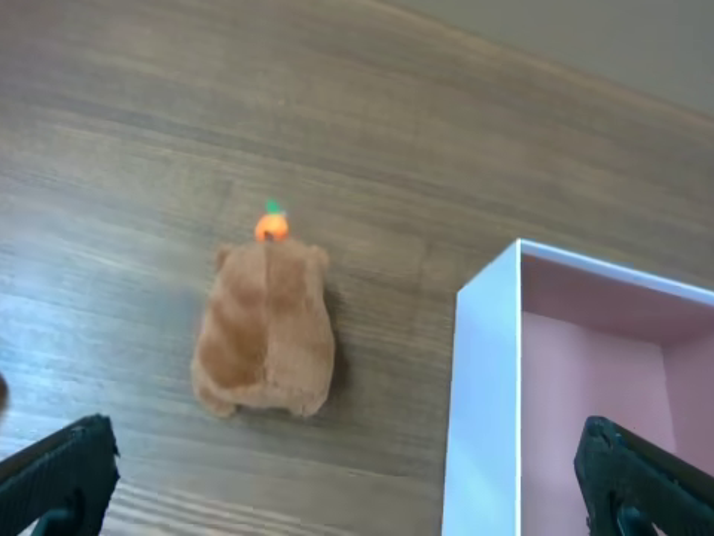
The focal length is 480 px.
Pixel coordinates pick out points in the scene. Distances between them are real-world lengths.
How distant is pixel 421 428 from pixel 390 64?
347mm

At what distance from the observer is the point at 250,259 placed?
26.9 cm

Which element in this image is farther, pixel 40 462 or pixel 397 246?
pixel 397 246

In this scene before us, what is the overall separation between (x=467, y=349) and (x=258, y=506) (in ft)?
0.558

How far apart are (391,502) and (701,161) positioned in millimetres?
501

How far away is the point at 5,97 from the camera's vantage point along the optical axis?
0.366 metres

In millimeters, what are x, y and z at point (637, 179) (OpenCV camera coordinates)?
(287, -91, 496)

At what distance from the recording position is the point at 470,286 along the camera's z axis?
35.9 centimetres

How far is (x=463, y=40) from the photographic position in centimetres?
52.5

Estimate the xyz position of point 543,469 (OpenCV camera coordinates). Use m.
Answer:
(0.131, 0.142, 0.339)

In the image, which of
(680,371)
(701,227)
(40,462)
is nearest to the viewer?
(40,462)

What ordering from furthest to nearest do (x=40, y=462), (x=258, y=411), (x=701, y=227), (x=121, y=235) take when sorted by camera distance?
(x=701, y=227)
(x=121, y=235)
(x=258, y=411)
(x=40, y=462)

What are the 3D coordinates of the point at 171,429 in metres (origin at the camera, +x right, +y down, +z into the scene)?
(-0.114, 0.099, 0.294)

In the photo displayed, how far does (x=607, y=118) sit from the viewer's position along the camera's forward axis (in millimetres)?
527

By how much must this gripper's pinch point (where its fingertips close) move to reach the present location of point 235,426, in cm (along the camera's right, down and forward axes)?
(-7.4, 6.6, 20.9)

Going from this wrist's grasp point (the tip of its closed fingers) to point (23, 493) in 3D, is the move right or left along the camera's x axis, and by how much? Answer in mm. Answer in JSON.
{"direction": "left", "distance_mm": 46}

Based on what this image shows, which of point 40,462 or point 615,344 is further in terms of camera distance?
point 615,344

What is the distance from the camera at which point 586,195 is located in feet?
1.538

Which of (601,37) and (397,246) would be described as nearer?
(397,246)

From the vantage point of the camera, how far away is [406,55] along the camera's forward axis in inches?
19.43

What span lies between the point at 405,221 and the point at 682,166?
0.340 m

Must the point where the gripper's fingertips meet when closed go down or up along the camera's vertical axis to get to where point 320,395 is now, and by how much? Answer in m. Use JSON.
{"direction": "down", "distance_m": 0.037}

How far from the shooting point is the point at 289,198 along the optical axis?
38.7 cm

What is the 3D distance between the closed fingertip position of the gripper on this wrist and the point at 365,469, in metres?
0.237

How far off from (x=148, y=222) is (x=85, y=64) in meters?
0.162

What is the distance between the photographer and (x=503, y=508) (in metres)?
0.243

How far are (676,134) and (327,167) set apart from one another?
411mm
